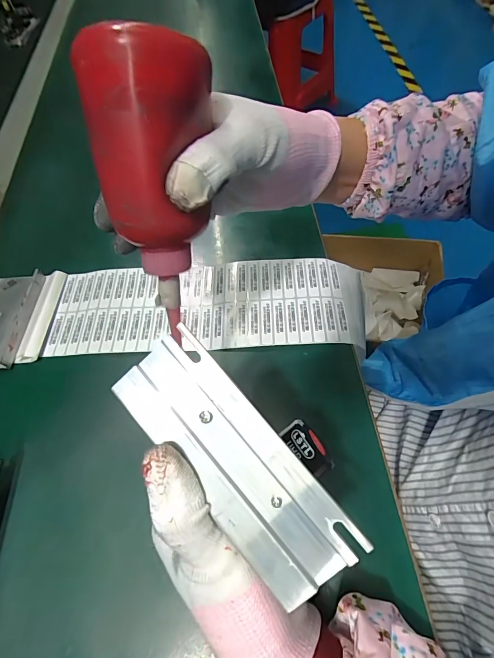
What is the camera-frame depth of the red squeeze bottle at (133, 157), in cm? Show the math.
Opposite edges: (107, 22), (180, 346)
Actual span parallel to the image plane ≈ 18.4 cm
Apparent span = √((180 - 107)² + (346 - 22)²) = 332 px
Focal length ≈ 360 px
Depth = focal length × actual span / apparent span = 360 × 18.4 / 332 = 20.0 cm
